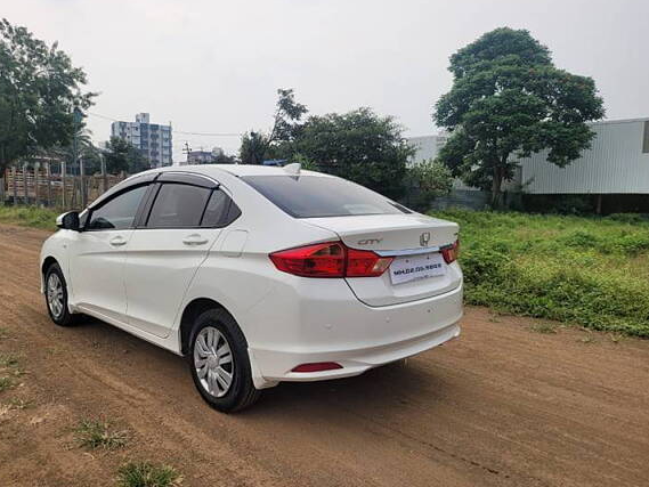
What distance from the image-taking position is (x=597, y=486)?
2556mm

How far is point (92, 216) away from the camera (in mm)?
4636

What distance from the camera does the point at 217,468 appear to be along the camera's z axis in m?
2.62

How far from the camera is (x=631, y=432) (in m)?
3.13

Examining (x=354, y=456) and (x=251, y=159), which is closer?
(x=354, y=456)

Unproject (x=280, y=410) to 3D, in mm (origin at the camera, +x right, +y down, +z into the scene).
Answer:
(-292, 1090, 3290)

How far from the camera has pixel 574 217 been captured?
84.0 feet

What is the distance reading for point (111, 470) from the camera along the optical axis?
8.39 feet

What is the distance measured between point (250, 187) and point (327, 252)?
85cm

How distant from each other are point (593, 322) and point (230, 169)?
422cm

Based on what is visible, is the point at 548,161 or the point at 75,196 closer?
the point at 75,196

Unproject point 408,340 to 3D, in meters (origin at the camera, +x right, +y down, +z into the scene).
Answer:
(0.51, 0.59, 3.10)

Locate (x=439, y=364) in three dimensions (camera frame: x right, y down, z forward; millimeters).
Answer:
(959, 1009, 4236)

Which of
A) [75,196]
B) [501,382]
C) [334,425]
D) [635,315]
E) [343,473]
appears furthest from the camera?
[75,196]

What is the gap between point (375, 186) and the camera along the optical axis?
2302 centimetres

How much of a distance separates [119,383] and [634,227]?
20247 mm

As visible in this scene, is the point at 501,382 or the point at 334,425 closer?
the point at 334,425

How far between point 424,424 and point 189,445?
143cm

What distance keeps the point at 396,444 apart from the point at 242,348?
3.45ft

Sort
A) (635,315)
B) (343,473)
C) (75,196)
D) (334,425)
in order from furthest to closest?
(75,196) → (635,315) → (334,425) → (343,473)

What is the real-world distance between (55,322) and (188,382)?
2282 mm

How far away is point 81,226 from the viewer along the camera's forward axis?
4639 mm

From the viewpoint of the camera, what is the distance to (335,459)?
275cm
